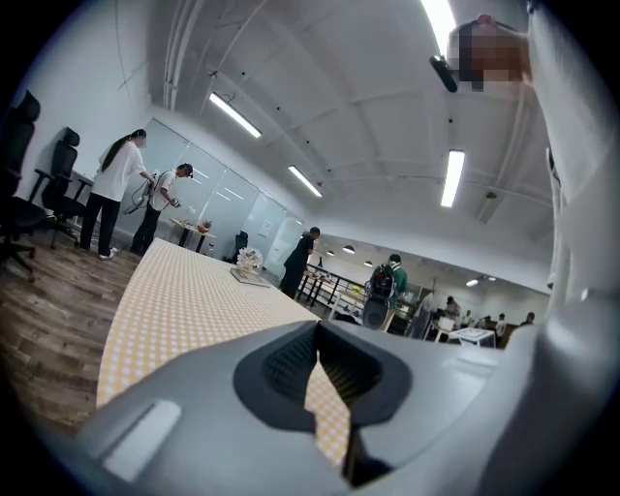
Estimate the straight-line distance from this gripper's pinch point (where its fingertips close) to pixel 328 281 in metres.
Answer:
3.611

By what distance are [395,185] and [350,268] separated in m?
4.135

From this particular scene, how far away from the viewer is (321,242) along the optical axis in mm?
6716

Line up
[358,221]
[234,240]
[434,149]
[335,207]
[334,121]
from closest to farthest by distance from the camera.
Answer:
1. [434,149]
2. [334,121]
3. [234,240]
4. [358,221]
5. [335,207]

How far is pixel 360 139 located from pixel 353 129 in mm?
295

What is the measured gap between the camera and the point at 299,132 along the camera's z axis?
2961mm

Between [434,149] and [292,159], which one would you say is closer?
[434,149]

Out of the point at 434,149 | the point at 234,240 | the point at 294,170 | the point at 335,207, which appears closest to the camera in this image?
the point at 434,149

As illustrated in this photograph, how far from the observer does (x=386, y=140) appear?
7.738 ft

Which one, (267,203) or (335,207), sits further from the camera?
(335,207)

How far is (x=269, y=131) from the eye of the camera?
9.796ft

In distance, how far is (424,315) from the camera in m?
2.251

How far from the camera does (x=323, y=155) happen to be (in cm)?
351.4

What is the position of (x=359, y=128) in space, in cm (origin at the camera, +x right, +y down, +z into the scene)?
(93.1, -235.2, 233.6)

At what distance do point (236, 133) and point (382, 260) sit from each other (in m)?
6.701

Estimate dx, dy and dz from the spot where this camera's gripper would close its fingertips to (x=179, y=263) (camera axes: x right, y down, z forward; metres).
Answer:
(-0.635, 0.025, 0.437)

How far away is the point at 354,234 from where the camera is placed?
4158 mm

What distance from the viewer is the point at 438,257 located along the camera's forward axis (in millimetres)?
2677

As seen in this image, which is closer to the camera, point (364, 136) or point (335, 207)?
point (364, 136)

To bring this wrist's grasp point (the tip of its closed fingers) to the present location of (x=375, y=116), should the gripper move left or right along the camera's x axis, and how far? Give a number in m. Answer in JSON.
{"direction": "right", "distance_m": 1.106}

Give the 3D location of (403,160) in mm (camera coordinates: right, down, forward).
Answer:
(1928, -1854, 2540)

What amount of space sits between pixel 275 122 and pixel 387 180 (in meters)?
3.077

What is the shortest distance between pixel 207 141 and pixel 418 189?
530.2cm

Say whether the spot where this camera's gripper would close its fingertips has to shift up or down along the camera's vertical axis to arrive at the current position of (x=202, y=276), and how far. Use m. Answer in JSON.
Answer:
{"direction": "down", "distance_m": 0.082}

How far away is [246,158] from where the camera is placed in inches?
130.69

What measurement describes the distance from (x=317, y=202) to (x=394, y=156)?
10.946 feet

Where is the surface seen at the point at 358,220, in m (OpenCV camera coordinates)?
(1.384, -0.809, 4.217)
